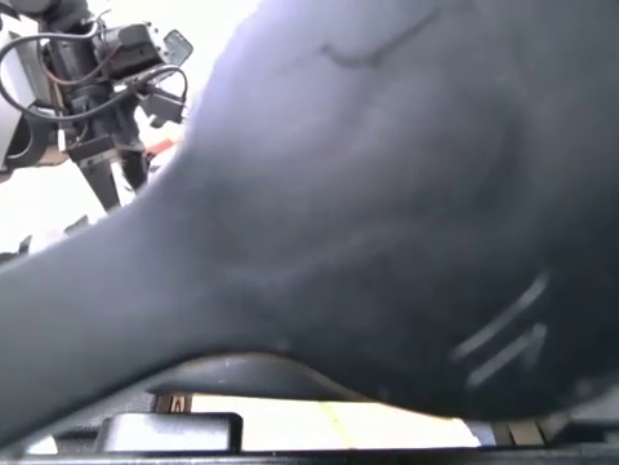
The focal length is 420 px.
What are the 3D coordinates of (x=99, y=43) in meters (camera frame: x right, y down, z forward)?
(-0.218, -0.197, 0.420)

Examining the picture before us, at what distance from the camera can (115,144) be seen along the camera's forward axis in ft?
1.41

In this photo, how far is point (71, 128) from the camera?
1.436ft

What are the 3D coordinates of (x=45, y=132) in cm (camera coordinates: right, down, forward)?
(-28.6, -10.9, 43.5)

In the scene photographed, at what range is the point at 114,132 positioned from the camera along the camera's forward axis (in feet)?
1.44

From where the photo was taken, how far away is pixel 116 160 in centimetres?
43.3

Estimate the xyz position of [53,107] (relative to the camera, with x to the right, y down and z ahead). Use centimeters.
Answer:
(-27.9, -13.6, 43.8)

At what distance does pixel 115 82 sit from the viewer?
17.46 inches

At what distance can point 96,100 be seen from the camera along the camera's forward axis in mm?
435

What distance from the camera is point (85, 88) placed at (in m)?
0.43

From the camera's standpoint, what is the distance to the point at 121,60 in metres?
0.43

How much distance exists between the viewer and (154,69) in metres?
0.45
